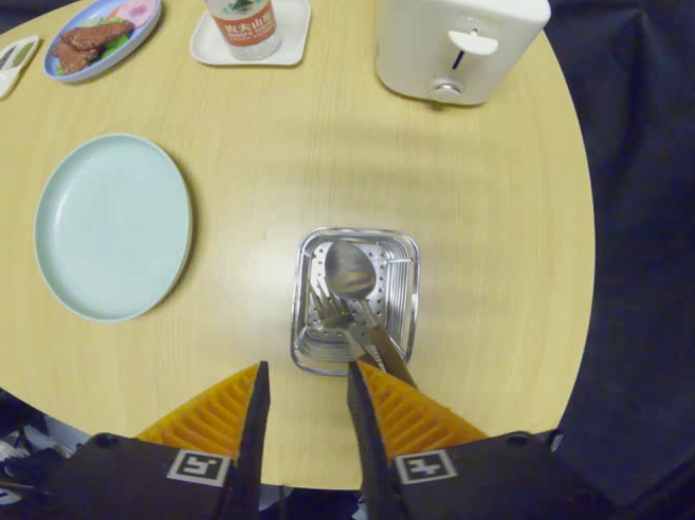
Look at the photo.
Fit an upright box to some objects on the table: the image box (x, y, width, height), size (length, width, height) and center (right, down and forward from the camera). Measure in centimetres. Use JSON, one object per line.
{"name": "light blue plate", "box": [35, 134, 156, 188], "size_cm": [22.2, 21.0, 2.4], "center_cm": [-25.2, -2.6, 28.8]}

